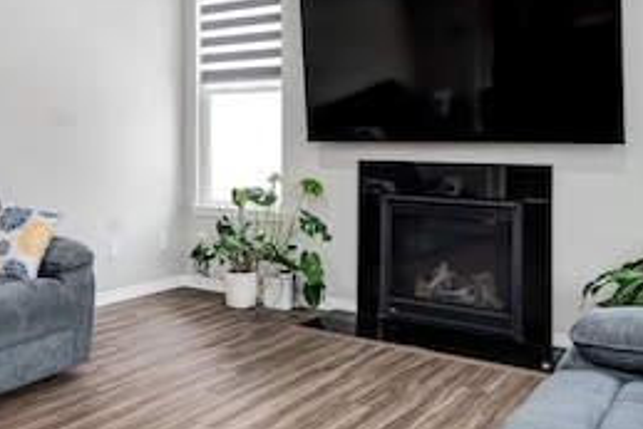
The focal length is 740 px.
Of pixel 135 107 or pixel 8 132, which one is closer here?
pixel 8 132

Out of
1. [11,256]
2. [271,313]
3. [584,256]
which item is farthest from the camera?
[271,313]

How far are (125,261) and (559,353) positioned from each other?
2.88m

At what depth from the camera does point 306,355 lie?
420 centimetres

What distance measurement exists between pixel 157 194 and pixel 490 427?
3.13m

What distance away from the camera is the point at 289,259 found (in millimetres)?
5212

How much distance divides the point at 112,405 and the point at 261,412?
2.20ft

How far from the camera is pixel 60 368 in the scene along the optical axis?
359cm

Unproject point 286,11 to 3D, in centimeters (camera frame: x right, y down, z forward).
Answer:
(-26, -146, 520)

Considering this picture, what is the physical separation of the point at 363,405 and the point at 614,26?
232cm

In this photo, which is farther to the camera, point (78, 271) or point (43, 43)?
point (43, 43)

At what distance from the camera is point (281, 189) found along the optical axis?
17.6ft

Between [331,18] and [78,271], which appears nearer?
[78,271]

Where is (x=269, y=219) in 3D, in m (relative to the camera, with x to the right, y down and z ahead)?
(-0.40, 0.02, 5.41)

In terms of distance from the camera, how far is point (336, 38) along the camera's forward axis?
15.9ft

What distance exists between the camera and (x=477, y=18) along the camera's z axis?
4337 mm

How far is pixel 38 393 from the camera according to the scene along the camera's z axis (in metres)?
3.46

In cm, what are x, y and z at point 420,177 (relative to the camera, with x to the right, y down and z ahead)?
(59, -25, 478)

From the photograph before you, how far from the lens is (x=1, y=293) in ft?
10.7

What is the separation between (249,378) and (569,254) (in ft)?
6.29

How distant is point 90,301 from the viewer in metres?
3.72

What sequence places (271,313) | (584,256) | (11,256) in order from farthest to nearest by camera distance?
(271,313), (584,256), (11,256)

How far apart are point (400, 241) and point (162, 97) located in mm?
2096
